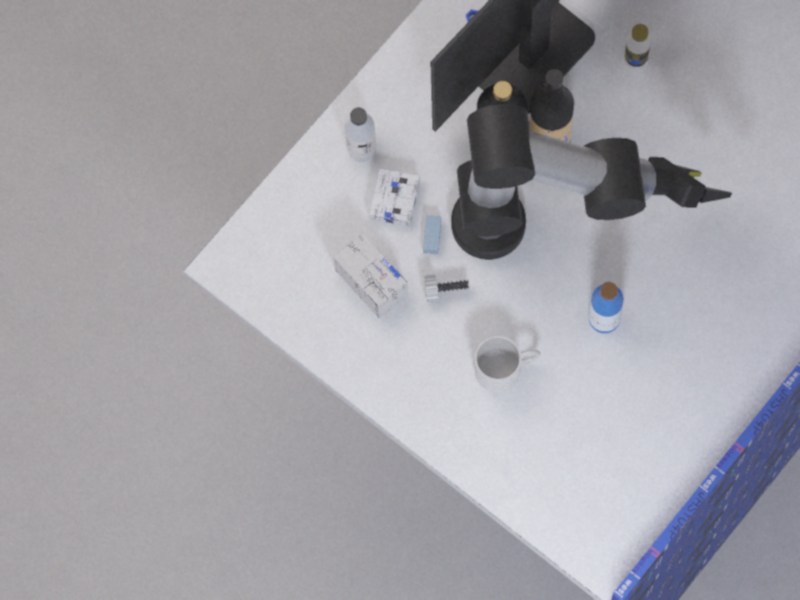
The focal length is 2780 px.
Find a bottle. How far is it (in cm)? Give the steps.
Location: (552, 108)
Edges: (530, 102), (573, 106)
Span in pixels = √((573 - 530)² + (106 - 102)²) = 43 px
True span ≈ 7.4 cm
Depth = focal length · true span / span in pixels = 2780 · 7.4 / 43 = 478.4 cm
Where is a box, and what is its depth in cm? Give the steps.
Location: (394, 197)
Edges: (389, 222), (400, 172)
Span in pixels = √((400 - 389)² + (222 - 172)²) = 51 px
True span ≈ 9.4 cm
Depth = focal length · true span / span in pixels = 2780 · 9.4 / 51 = 512.4 cm
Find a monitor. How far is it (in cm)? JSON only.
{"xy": [506, 51], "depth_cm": 491.3}
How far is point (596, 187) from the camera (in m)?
4.609
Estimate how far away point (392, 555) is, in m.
5.641
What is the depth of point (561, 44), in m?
5.026
